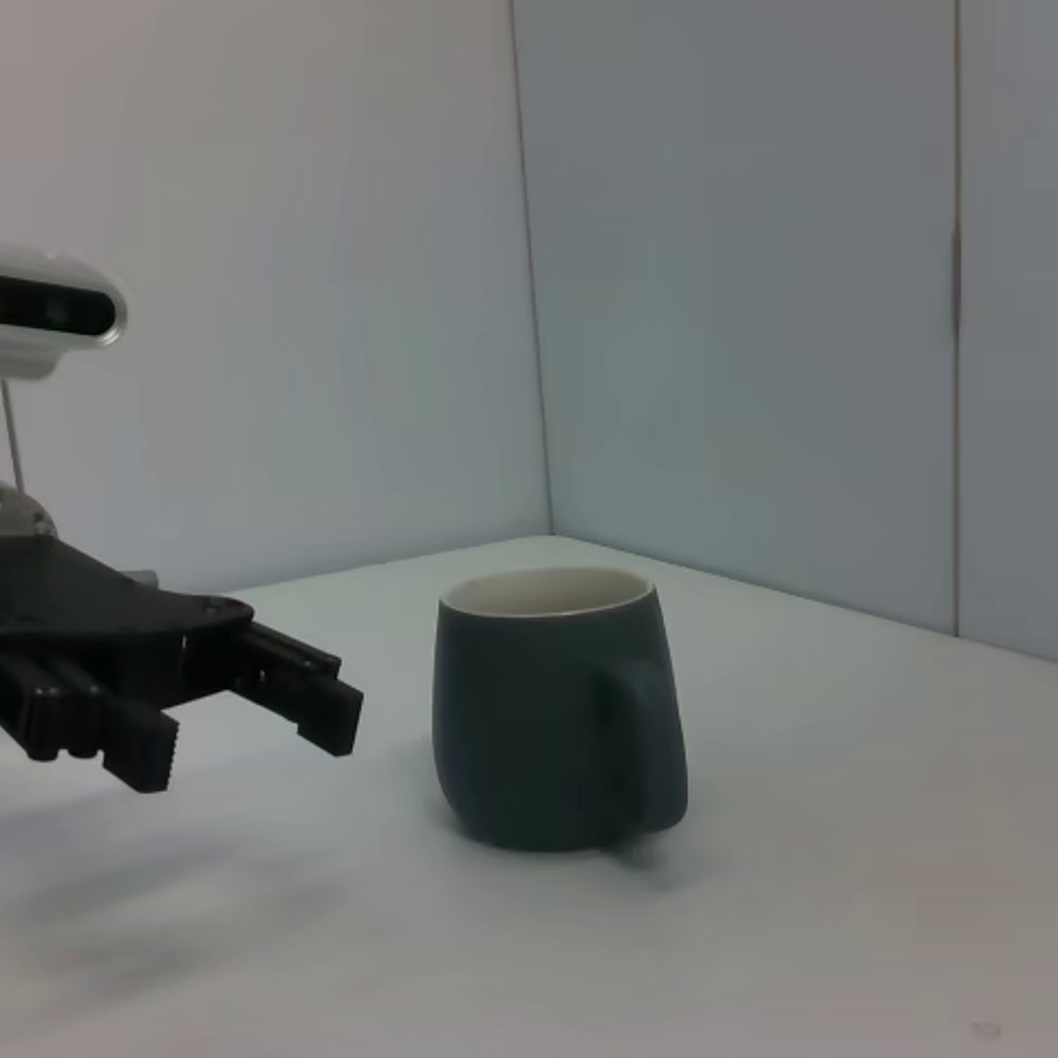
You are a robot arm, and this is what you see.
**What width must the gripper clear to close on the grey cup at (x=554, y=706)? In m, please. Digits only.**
0.091

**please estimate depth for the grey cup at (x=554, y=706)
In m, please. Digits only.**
0.467

